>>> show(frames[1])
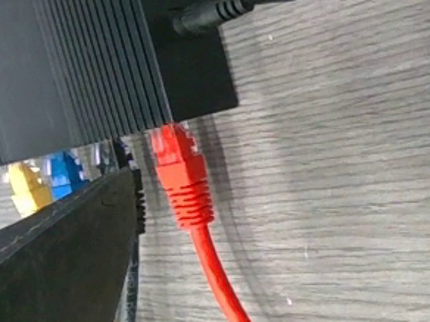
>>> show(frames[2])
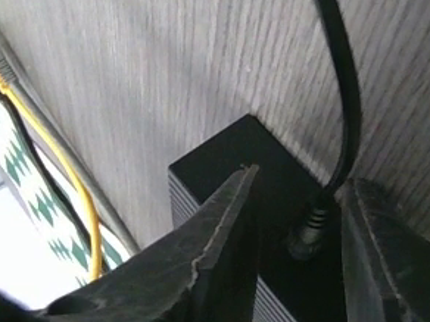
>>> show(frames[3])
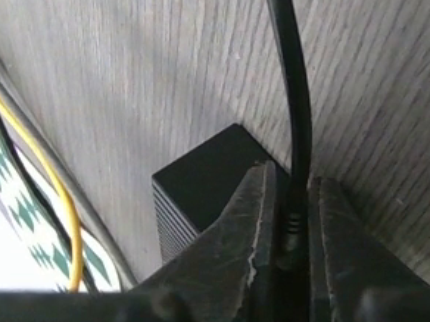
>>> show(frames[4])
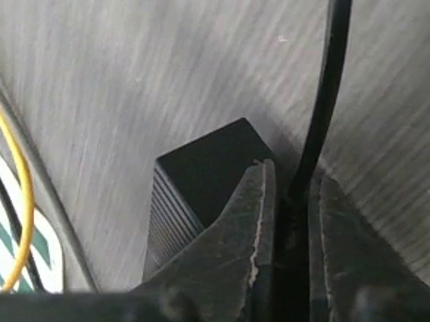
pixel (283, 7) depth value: 6.0 inches
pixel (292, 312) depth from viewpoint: 5.3 inches
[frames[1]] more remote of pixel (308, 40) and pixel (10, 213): pixel (10, 213)
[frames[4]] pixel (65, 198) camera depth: 14.5 inches
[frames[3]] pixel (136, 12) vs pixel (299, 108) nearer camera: pixel (299, 108)
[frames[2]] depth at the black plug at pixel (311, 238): 5.7 inches
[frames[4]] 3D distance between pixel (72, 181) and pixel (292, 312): 9.0 inches
